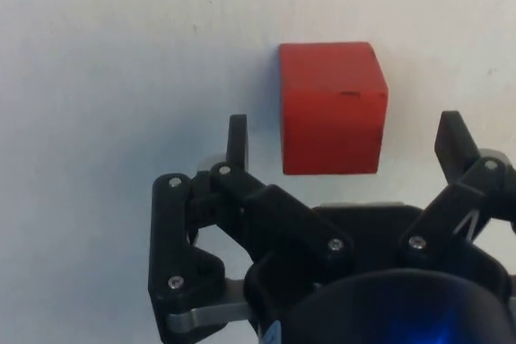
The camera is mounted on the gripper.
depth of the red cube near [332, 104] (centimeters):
25
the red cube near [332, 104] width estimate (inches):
2
